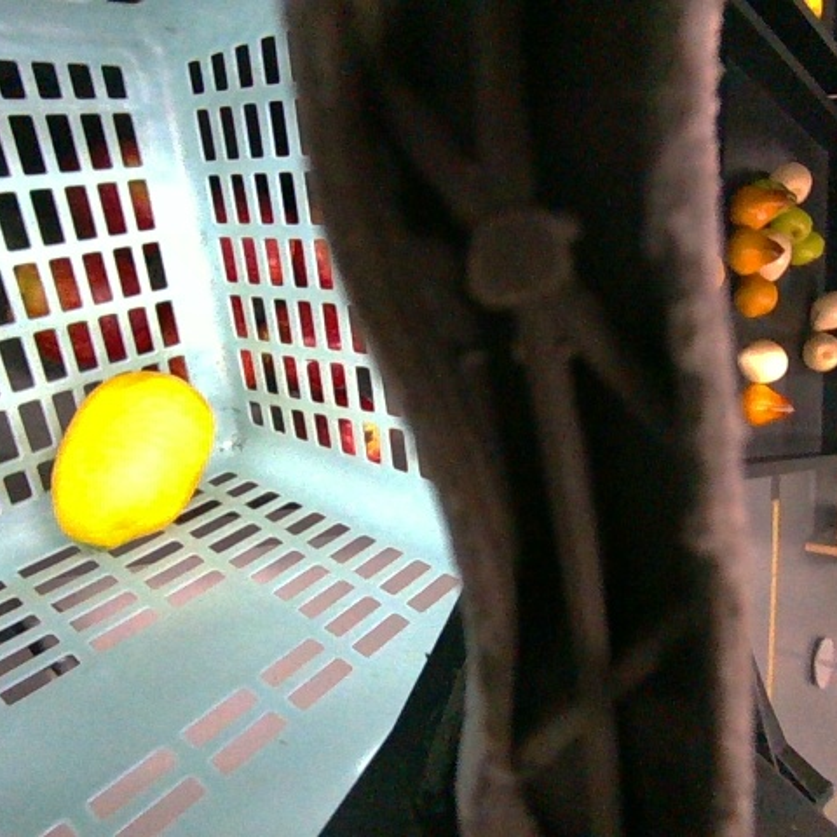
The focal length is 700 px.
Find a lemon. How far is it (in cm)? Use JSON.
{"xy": [135, 457], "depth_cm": 28.7}
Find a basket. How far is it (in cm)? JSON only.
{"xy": [257, 700], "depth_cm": 22.8}
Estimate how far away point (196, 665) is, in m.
0.24
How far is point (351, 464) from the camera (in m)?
0.33
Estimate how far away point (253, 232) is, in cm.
30.9
